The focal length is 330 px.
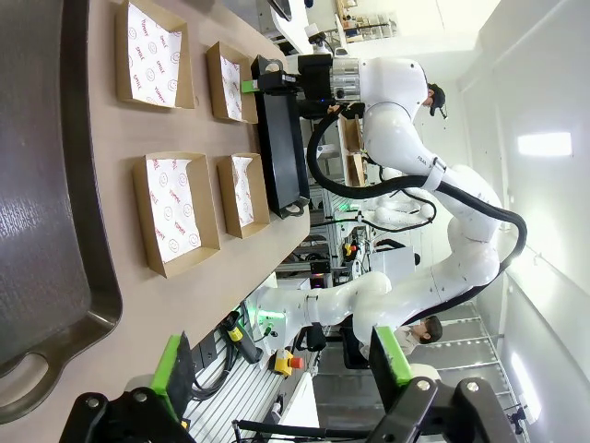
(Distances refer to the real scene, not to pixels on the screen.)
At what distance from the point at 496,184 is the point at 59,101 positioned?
4550mm

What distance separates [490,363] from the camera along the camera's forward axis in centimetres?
399.1

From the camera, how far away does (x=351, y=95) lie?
572 mm

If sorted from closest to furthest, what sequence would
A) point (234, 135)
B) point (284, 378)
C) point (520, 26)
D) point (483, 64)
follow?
point (234, 135) < point (284, 378) < point (520, 26) < point (483, 64)

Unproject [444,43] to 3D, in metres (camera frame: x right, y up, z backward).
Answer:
(1.988, 2.353, -3.502)

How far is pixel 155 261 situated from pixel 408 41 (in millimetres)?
4402

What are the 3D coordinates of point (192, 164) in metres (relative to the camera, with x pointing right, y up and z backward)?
(-0.140, 0.092, -0.463)

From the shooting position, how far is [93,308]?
282 millimetres

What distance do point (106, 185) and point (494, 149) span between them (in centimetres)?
441.6

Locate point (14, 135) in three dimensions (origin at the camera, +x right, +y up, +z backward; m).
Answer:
(-0.234, 0.079, -0.207)

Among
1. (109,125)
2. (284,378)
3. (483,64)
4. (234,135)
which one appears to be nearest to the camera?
(109,125)

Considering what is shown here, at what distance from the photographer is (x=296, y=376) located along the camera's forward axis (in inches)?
49.16

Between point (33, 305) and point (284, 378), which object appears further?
point (284, 378)

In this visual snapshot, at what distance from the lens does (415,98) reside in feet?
1.80

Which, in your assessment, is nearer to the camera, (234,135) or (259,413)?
(234,135)

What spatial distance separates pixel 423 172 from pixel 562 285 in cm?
288.3

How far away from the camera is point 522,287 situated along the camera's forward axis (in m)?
3.18

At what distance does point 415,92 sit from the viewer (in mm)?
541

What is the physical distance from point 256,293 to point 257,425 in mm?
418

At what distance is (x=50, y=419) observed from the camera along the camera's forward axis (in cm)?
20.6

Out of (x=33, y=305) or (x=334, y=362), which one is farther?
(x=334, y=362)

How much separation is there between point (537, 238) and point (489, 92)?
189.2cm

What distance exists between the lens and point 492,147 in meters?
3.66
